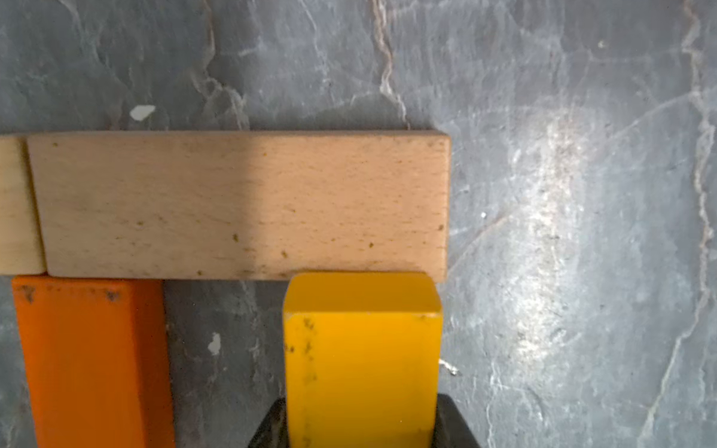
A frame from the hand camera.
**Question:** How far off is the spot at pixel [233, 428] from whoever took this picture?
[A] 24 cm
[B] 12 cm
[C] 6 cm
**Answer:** B

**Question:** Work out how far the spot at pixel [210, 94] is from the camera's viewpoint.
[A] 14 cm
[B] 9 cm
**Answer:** B

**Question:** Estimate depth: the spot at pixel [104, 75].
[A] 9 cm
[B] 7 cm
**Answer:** A

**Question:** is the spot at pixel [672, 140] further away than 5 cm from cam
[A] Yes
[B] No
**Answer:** A

